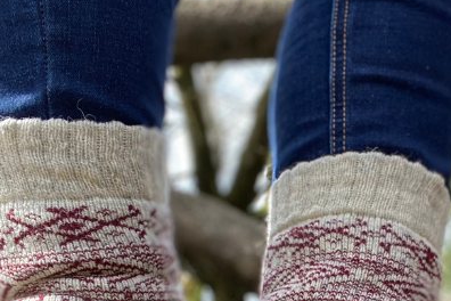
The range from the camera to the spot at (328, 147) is 31.0 inches.
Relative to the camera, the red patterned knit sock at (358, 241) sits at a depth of 30.2 inches.
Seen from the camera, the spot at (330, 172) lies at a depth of 30.7 inches.
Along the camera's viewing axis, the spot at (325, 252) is 30.3 inches out.
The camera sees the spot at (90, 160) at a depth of 29.0 inches.
